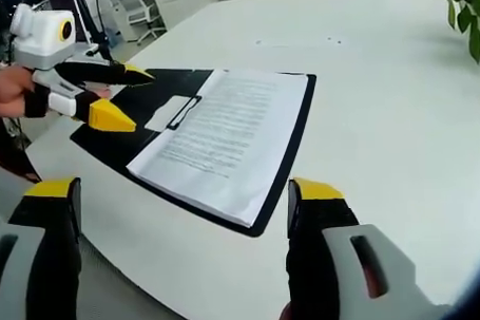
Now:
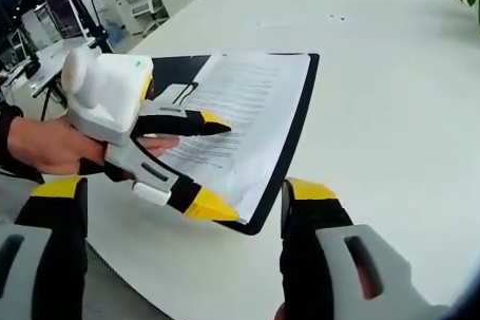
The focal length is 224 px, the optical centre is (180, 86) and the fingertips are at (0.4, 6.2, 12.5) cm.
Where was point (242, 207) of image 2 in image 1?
[246, 212]
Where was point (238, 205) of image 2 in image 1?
[243, 211]
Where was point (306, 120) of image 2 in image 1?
[303, 136]
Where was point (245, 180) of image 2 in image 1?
[248, 188]
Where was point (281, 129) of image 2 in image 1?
[280, 142]
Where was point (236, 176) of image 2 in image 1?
[240, 185]
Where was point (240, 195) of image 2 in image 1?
[244, 202]
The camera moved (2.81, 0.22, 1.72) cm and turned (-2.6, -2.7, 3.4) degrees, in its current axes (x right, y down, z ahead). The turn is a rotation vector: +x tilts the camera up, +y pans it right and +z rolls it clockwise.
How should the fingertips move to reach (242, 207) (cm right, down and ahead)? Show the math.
In image 1: (246, 212)
Lens distortion: too large to triangulate
Depth ≈ 19.8 cm
Right of the camera ≈ 6.3 cm
Down from the camera ≈ 12.4 cm
From the fingertips = (right, down, depth) - fingertips = (6.3, 12.4, 19.8) - (0.4, 6.2, 12.5) = (5.9, 6.2, 7.3) cm
If I closed now, would that point be between the fingertips? no
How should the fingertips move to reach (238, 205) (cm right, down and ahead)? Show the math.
In image 1: (243, 211)
Lens distortion: too large to triangulate
Depth ≈ 20.0 cm
Right of the camera ≈ 6.0 cm
Down from the camera ≈ 12.2 cm
From the fingertips = (right, down, depth) - fingertips = (6.0, 12.2, 20.0) - (0.4, 6.2, 12.5) = (5.6, 6.0, 7.5) cm
If I closed now, would that point be between the fingertips? no
